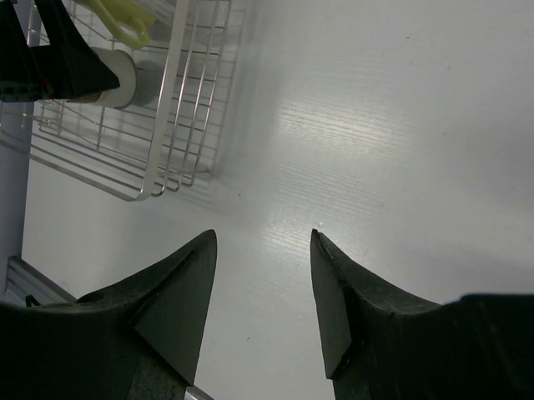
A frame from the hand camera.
Which side edge, right or left, would the rack @ (175, 70) leave the frame through if it took the shortest horizontal path out?
left
If a left-to-right scan line sweeps across the photo, does it pass the gripper before or after the pale yellow mug @ (115, 12)?
after
As seen from the camera, a string stretched from the pale yellow mug @ (115, 12) to the gripper would run in which direction, left or right?
right
